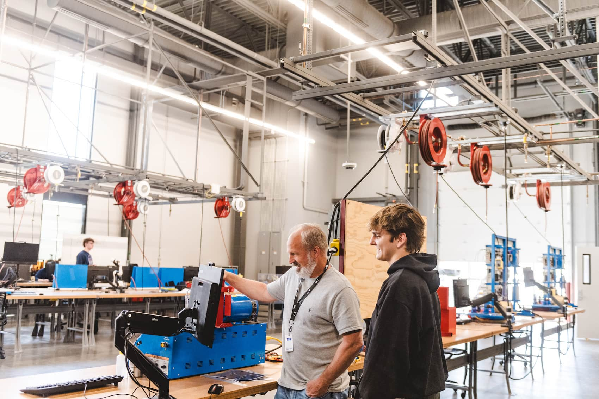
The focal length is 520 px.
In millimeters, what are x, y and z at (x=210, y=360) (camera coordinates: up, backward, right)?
(-878, -2826, -482)

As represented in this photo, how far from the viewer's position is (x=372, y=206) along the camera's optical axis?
4.22m

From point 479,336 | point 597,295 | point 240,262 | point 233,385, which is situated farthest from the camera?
point 240,262

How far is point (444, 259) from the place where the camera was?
1531cm

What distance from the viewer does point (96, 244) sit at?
474 inches

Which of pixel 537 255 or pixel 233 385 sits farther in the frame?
pixel 537 255

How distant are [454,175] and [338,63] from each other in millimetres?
7421

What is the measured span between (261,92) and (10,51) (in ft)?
17.3

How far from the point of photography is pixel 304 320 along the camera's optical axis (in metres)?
2.57

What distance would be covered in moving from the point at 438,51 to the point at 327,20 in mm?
2512

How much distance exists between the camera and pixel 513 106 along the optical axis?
14422 millimetres

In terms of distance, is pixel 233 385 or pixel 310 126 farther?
pixel 310 126

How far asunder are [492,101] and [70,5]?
7193 millimetres

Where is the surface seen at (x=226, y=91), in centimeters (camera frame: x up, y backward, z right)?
(305, -1463, -207)

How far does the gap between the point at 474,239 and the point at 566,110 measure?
4.20m

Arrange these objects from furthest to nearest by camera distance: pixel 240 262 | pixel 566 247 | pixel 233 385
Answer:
pixel 240 262 > pixel 566 247 > pixel 233 385

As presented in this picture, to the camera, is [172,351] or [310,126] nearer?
[172,351]

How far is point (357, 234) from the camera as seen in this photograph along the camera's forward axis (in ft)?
13.0

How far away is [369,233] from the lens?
4082mm

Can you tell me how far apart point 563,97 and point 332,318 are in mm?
13493

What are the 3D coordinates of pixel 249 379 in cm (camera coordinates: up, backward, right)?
(-95, -272, -26)

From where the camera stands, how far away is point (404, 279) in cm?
195

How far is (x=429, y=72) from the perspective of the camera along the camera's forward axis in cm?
397
